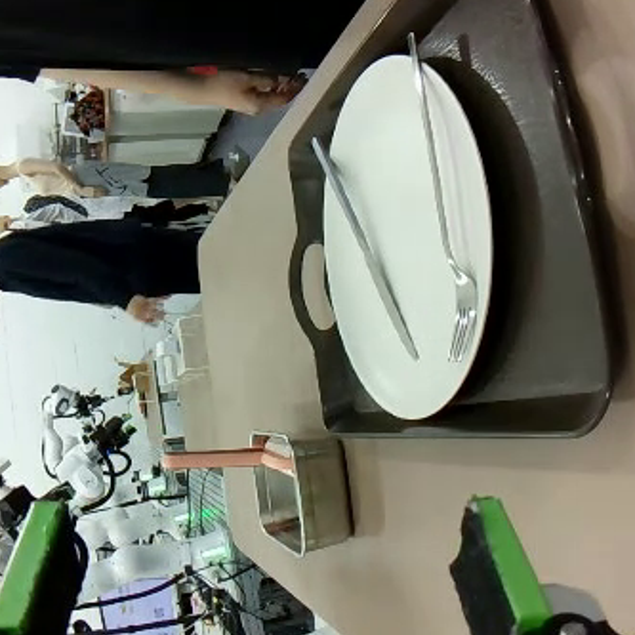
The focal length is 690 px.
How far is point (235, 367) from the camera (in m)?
1.120
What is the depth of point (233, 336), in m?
1.120
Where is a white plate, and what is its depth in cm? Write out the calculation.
Position in the image: (378, 149)
Edges: (408, 58), (408, 418)
Apparent size = 418 − 58 = 360 px
Actual size ≈ 25.4 cm
Distance = focal length × actual size ÷ apparent size = 690 × 25.4 ÷ 360 = 48.7 cm
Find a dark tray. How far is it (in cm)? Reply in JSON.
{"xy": [538, 380], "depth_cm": 37.5}
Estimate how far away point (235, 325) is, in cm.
109.2
